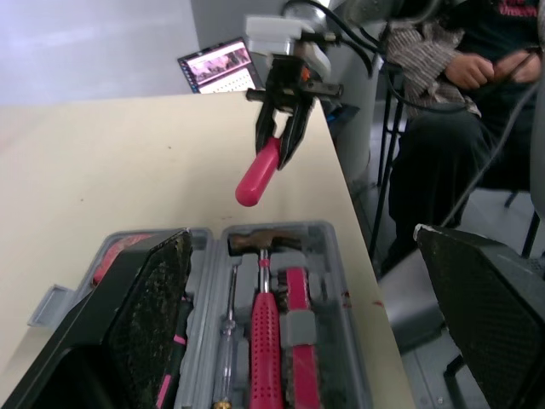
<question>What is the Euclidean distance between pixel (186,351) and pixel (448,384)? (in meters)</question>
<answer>0.903 m</answer>
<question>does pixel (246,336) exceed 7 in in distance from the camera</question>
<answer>yep</answer>
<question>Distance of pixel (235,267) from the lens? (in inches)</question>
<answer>12.6 in</answer>
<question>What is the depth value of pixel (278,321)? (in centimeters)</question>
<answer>26.8 cm</answer>
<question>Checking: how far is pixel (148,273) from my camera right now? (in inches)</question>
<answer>2.7 in</answer>
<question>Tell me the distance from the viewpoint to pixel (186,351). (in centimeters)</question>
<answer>25.0 cm</answer>
